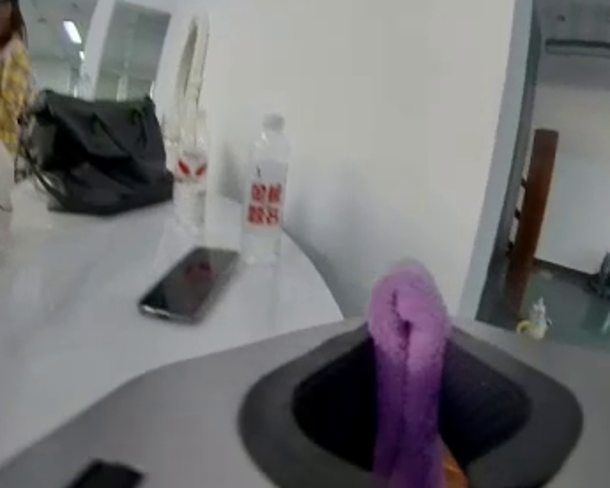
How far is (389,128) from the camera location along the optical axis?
0.38 meters

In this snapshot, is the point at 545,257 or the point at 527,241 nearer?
the point at 527,241

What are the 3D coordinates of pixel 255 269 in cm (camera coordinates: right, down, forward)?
(-7.2, 3.7, 41.0)

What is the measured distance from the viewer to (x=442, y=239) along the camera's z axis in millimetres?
333

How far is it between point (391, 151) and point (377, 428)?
369 mm

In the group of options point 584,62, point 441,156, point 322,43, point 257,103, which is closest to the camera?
point 441,156

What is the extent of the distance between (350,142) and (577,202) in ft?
8.68

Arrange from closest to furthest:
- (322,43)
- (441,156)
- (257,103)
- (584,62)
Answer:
1. (441,156)
2. (322,43)
3. (257,103)
4. (584,62)

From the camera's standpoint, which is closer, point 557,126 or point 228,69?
point 228,69

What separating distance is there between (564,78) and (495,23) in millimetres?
2717

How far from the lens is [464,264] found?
313mm

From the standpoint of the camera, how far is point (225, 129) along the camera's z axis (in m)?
0.93

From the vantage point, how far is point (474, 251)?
0.987 feet

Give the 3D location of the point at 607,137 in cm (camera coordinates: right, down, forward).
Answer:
(261.8, -85.8, 122.1)

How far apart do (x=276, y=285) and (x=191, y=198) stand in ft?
0.73

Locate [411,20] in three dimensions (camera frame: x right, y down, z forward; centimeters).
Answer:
(14.3, -35.4, 30.6)

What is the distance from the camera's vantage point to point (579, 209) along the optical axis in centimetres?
159.6

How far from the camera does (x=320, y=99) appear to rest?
502 mm

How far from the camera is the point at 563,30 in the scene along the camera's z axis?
3.494 ft

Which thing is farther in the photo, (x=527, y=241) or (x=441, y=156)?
(x=527, y=241)

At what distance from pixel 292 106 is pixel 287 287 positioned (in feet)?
1.40

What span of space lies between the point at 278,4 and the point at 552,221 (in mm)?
2791

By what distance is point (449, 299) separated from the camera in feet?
1.11
